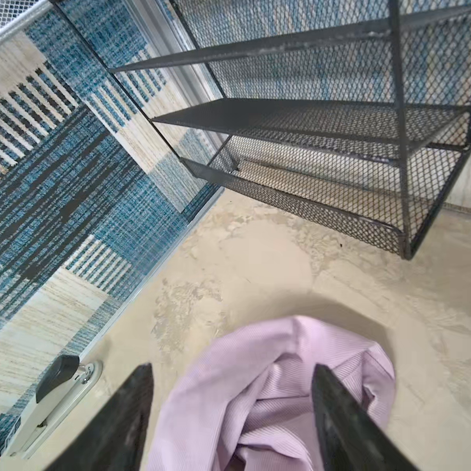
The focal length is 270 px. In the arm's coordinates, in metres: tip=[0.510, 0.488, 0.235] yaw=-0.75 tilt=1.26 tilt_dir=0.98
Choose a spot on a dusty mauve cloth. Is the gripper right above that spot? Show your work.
Dusty mauve cloth: at (237, 408)
Going straight down, the gripper lands at: (337, 451)
Gap right in the picture ~ -0.059 m
Gap up in the picture ~ 0.023 m
Picture right, in the arm's axes = (cos(yaw), sin(yaw)) = (cos(-0.75), sin(-0.75)) = (0.732, -0.682)
Picture up, in the arm's axes = (-sin(yaw), cos(yaw)) = (0.682, 0.732)
Move = gap right * picture right + gap up * picture up = -0.059 * (0.732, -0.682) + 0.023 * (0.682, 0.732) = (-0.028, 0.057) m
Target = tip + move = (0.510, 0.488) + (-0.028, 0.057) = (0.482, 0.545) m
Length of the move = sqrt((-0.028)**2 + 0.057**2) = 0.064 m
Lined up (within 0.02 m)? 0.064 >= 0.02, so no
